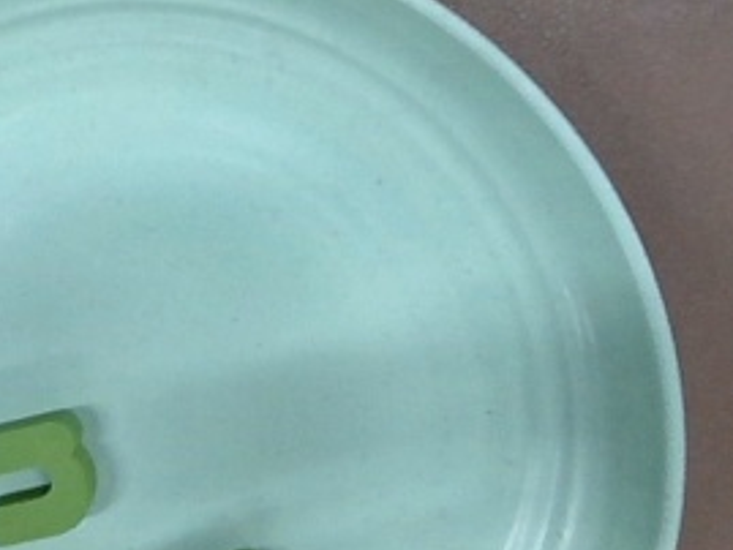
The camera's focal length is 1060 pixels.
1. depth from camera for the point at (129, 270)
20.6 cm
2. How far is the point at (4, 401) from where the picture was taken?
20.8 cm
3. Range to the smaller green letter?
20.6 cm
